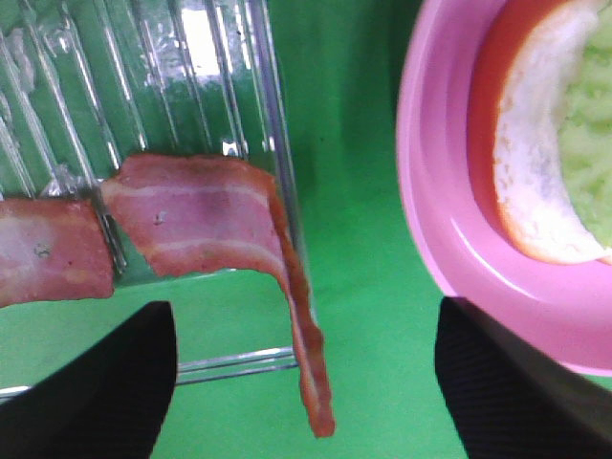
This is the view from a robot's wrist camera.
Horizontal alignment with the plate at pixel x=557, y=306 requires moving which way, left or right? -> Right.
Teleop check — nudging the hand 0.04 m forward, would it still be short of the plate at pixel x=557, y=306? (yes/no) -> Yes.
